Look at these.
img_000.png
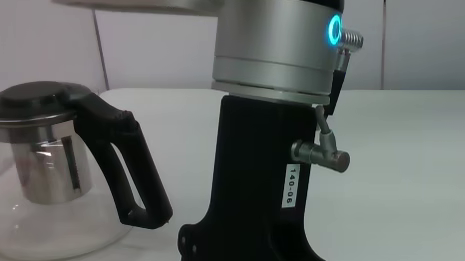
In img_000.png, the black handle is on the left.
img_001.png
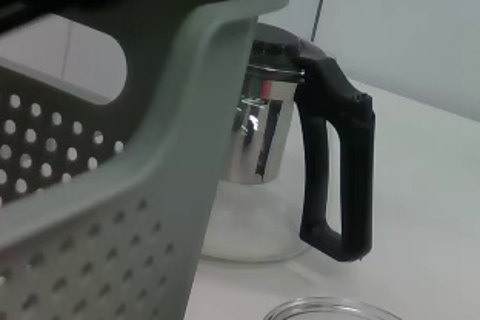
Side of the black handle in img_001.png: right.
